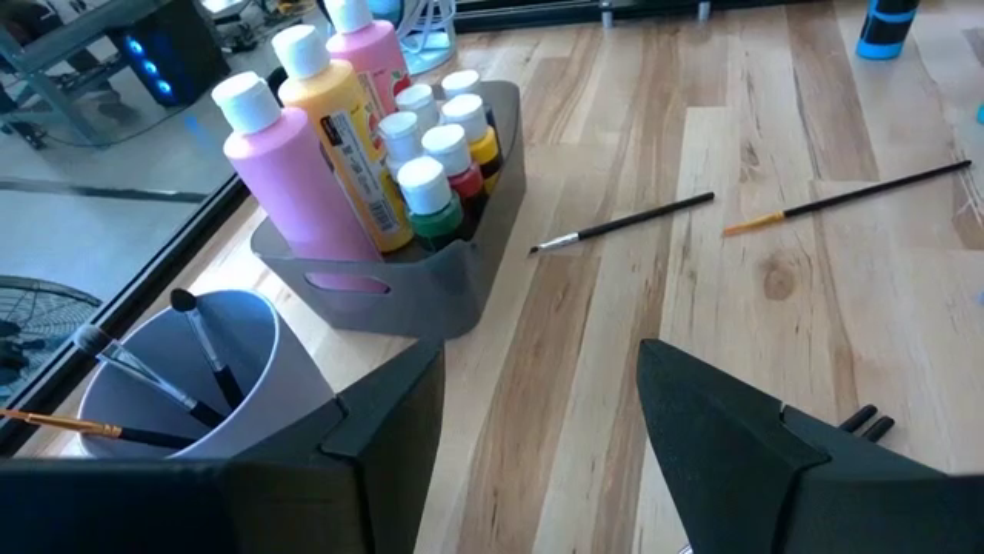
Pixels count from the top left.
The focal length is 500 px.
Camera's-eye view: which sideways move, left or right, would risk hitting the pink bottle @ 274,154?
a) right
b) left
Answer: b) left
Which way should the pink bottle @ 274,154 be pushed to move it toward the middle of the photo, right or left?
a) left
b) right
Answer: b) right
